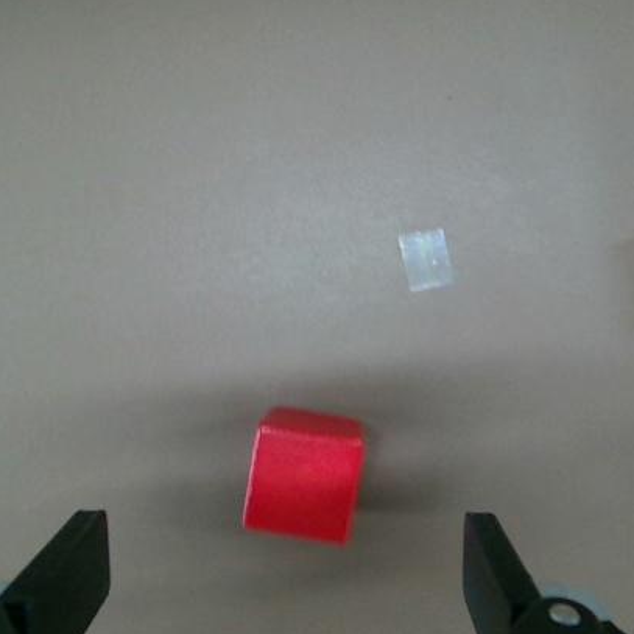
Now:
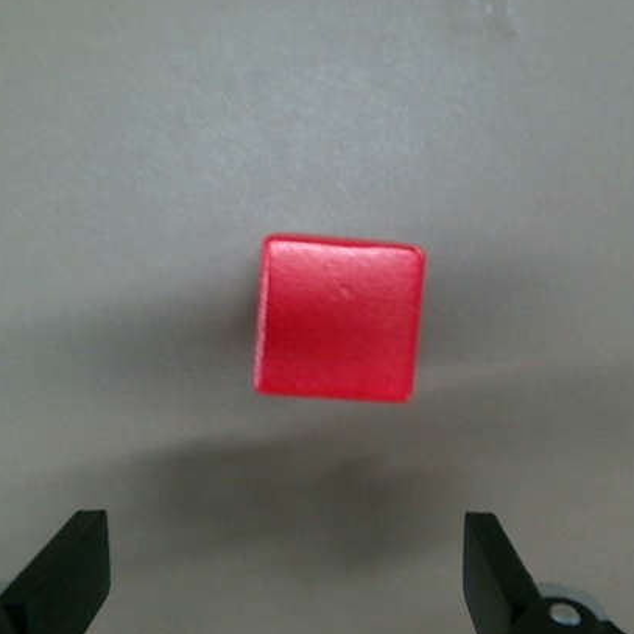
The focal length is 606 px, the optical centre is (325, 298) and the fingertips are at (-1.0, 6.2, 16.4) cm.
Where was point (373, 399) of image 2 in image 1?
[322, 539]
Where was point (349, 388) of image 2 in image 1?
[306, 530]
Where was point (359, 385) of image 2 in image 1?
[312, 530]
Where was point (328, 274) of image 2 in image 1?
[296, 454]
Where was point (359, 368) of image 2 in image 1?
[313, 519]
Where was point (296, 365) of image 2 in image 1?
[271, 512]
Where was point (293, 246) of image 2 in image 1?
[274, 432]
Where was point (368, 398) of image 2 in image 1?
[319, 538]
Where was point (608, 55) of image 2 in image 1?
[518, 299]
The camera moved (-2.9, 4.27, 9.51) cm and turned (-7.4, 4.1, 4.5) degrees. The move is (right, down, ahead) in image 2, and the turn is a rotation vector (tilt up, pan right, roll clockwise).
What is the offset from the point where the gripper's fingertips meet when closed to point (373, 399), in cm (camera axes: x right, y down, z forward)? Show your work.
Match in image 1: (322, 539)
Lens distortion: small
Corrected for the turn = (322, 539) rotated by (7.4, -4.1, -4.5) degrees = (295, 454)
Parallax in x = 295 - 373 = -78 px
Pixels from centre = 295 - 325 = -30 px
Depth = (focal length * move right - pixels from centre * move ahead) / parallax = (606 * (-2.9) - (-30) * 9.51) / (-78) = (-1757.4 - (-285.3)) / (-78) = -1472.1 / (-78) = 18.9 cm
Right of the camera = (x - centre x) * depth / focal length = (373 - 325) * 18.9 / 606 = 1.5 cm
Down from the camera = (y - centre y) * depth / focal length = (399 - 298) * 18.9 / 606 = 3.1 cm
Offset = (right, down, depth) - fingertips = (1.5, 3.1, 18.9) - (-1.0, 6.2, 16.4) = (2.5, -3.1, 2.5) cm
Between the fingers? no
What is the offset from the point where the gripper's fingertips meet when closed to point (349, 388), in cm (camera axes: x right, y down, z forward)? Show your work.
Match in image 1: (306, 530)
Lens distortion: small
Corrected for the turn = (306, 530) rotated by (7.4, -4.1, -4.5) degrees = (279, 447)
Parallax in x = 279 - 349 = -70 px
Pixels from centre = 279 - 325 = -46 px
Depth = (focal length * move right - pixels from centre * move ahead) / parallax = (606 * (-2.9) - (-46) * 9.51) / (-70) = (-1757.4 - (-437.46)) / (-70) = -1319.94 / (-70) = 18.9 cm
Right of the camera = (x - centre x) * depth / focal length = (349 - 325) * 18.9 / 606 = 0.7 cm
Down from the camera = (y - centre y) * depth / focal length = (388 - 298) * 18.9 / 606 = 2.8 cm
Offset = (right, down, depth) - fingertips = (0.7, 2.8, 18.9) - (-1.0, 6.2, 16.4) = (1.7, -3.4, 2.5) cm
Between the fingers? no
